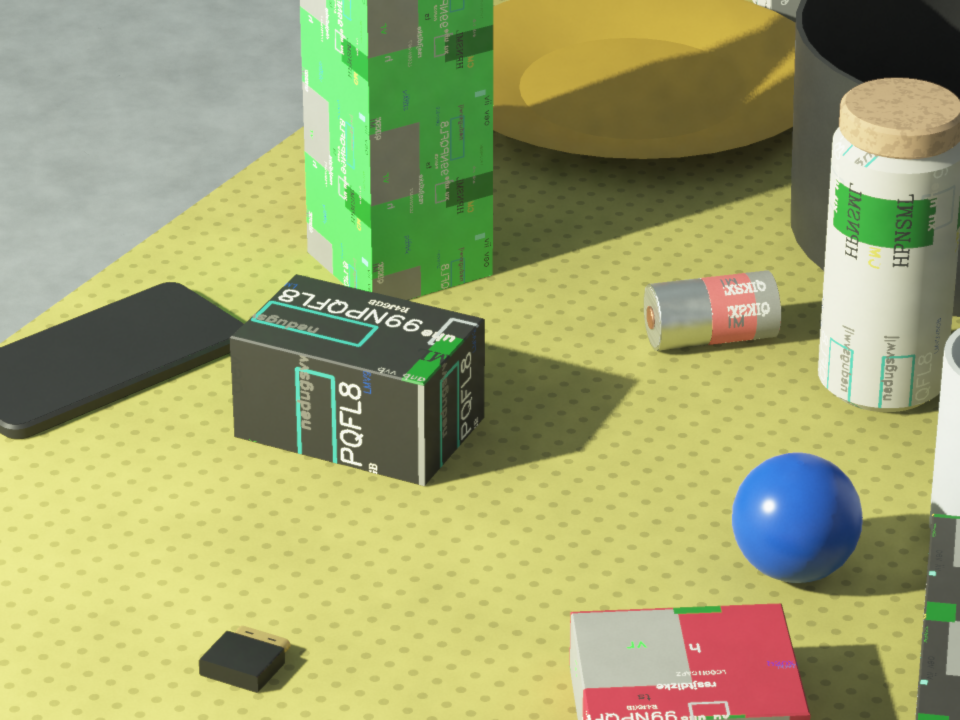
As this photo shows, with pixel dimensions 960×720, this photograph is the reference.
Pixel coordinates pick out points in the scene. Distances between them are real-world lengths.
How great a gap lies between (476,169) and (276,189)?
15.8 cm

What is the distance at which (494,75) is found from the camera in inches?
72.20

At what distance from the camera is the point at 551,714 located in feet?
4.414

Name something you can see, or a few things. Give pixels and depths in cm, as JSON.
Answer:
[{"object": "plug", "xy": [244, 658], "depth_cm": 136.4}, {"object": "battery", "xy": [712, 310], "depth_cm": 157.8}]

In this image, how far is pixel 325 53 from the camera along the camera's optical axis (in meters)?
1.594

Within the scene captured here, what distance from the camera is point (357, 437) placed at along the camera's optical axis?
1.493 m

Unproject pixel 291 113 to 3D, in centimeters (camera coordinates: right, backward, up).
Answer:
(-20.1, -347.0, 26.3)

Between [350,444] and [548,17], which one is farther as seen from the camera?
[548,17]

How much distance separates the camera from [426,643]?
4.553ft

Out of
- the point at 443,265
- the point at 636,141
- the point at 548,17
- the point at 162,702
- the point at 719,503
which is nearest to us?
the point at 162,702

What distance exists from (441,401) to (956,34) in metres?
0.428

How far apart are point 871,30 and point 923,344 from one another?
26.9 centimetres

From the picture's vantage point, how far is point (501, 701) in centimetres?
135.3

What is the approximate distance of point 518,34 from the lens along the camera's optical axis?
1876 millimetres

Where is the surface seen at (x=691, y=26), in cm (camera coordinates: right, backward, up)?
(12.3, -188.9, 19.3)

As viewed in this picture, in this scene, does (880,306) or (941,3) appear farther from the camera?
(941,3)

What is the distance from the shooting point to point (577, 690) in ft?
4.391

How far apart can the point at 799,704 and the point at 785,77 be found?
1.980ft
